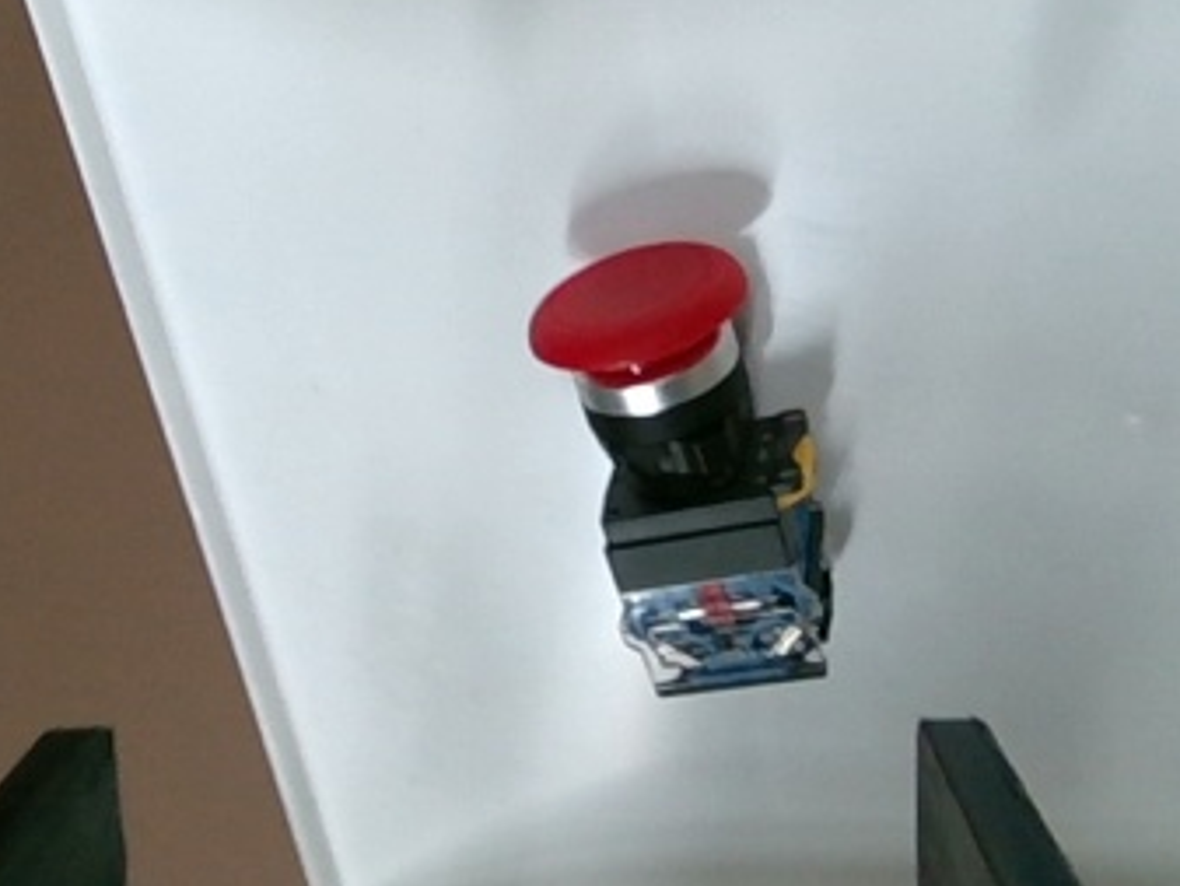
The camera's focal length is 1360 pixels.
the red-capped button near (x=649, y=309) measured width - 1.5 inches.
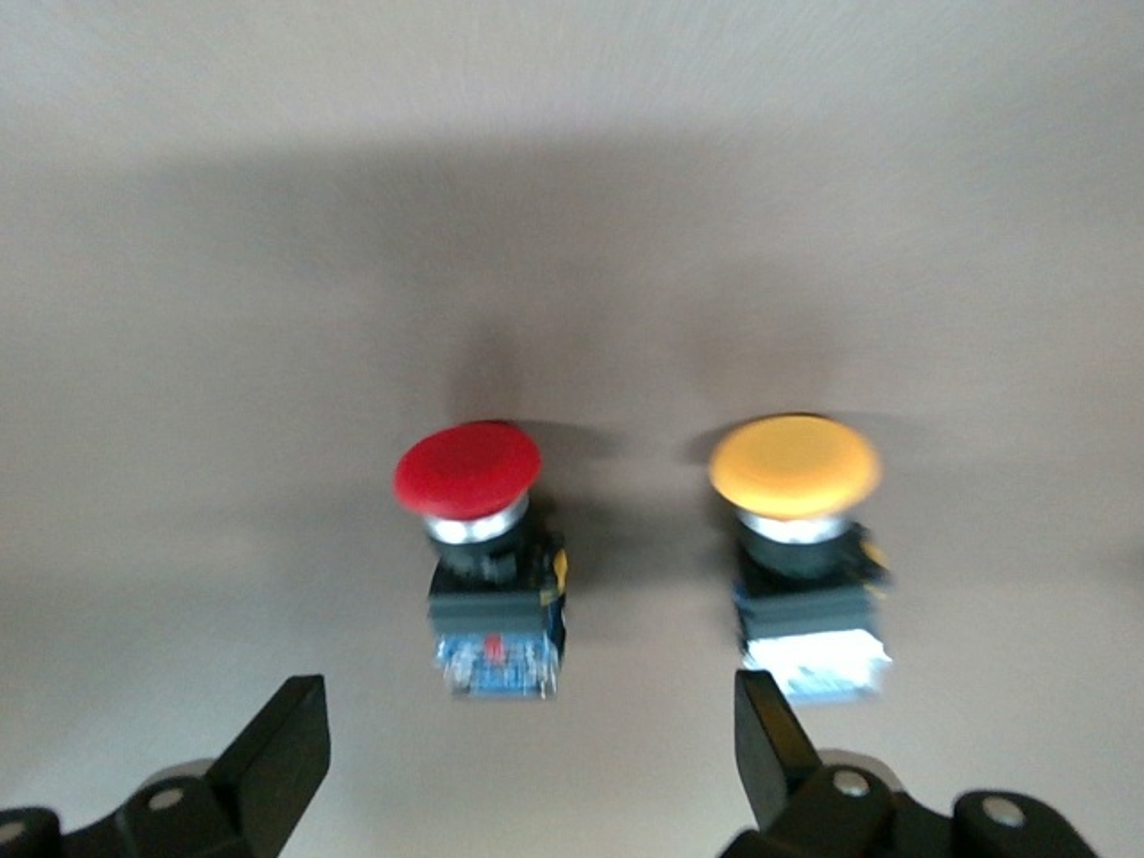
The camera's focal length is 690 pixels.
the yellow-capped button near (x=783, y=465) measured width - 1.5 inches.
